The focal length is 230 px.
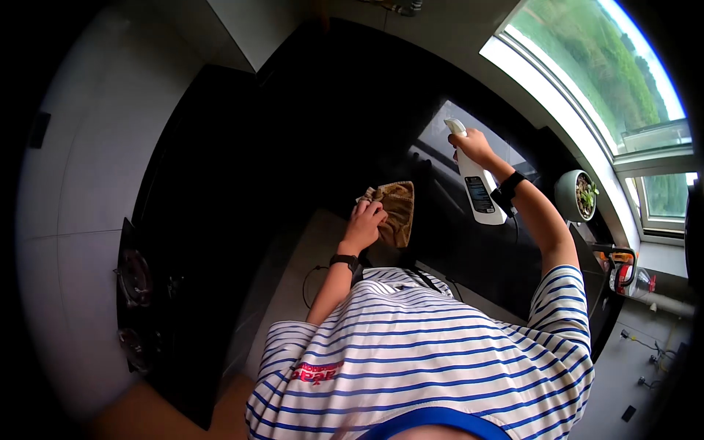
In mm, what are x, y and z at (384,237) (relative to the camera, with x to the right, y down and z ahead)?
(66, 3, 596)

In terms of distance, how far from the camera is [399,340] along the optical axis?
0.746ft

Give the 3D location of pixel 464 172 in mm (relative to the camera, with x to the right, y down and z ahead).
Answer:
(236, -144, 456)

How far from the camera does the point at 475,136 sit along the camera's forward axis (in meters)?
0.39

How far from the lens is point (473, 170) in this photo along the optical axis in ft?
1.42

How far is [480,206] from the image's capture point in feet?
1.57

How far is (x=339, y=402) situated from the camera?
162 mm

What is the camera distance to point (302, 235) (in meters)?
1.23

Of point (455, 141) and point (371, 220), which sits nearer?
point (455, 141)

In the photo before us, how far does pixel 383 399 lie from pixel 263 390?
0.14 m

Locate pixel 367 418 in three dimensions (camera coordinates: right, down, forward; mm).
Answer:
(7, 154, 145)

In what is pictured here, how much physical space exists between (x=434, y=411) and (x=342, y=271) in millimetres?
364

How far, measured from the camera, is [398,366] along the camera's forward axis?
19.3 cm

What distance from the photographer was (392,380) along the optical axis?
0.586 ft

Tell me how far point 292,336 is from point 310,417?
6.06 inches

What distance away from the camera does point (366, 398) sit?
163 mm

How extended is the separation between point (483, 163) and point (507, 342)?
34.7 cm

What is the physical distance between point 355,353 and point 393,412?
79 millimetres

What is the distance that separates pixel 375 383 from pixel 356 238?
379mm
